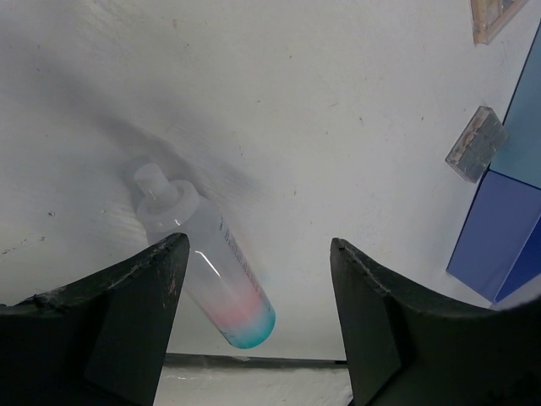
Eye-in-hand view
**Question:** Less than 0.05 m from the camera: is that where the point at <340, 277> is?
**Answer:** no

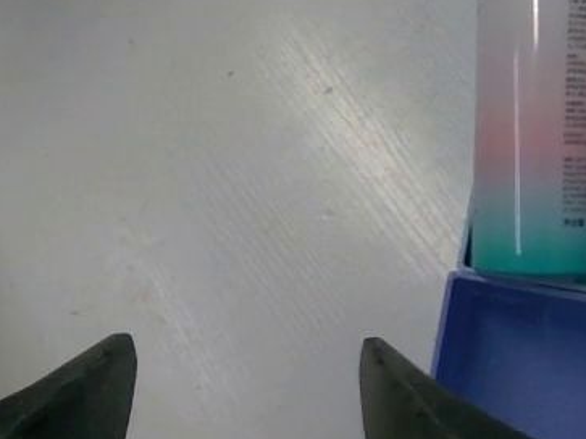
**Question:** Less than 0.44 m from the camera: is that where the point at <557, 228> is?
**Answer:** yes

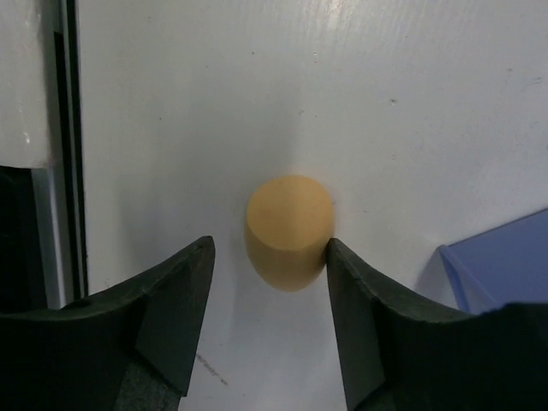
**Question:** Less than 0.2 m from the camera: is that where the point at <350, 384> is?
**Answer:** yes

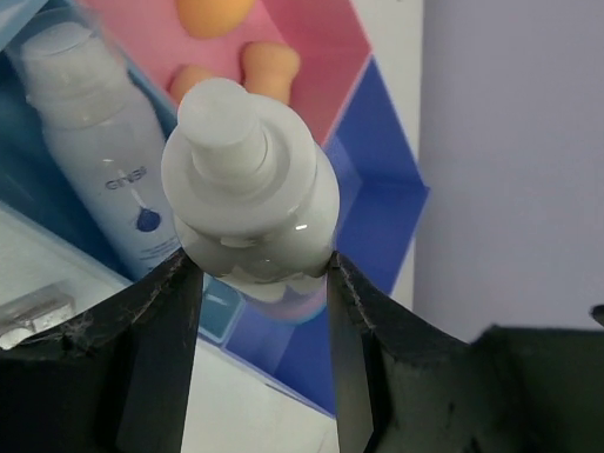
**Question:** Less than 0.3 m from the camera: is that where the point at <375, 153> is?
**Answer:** no

